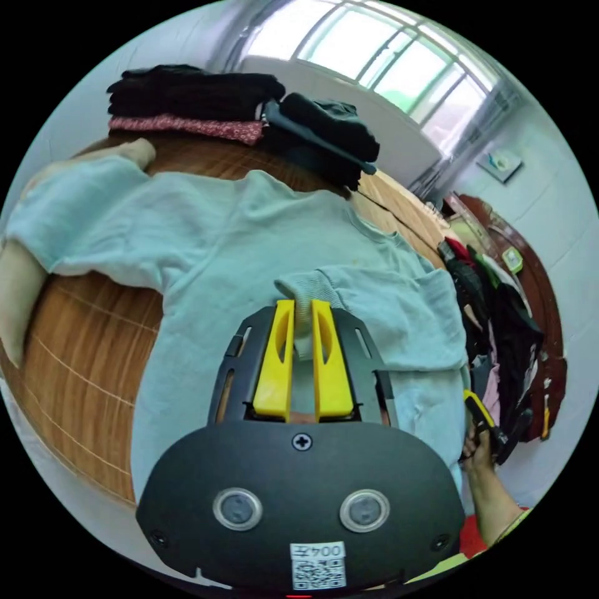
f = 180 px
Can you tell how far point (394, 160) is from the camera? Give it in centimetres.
182.4 cm
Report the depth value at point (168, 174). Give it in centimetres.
23.1 cm
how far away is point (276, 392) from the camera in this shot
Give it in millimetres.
66 mm
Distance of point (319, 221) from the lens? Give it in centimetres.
35.0 cm
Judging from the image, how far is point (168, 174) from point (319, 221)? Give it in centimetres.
33.6 cm
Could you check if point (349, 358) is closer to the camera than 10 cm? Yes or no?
Yes
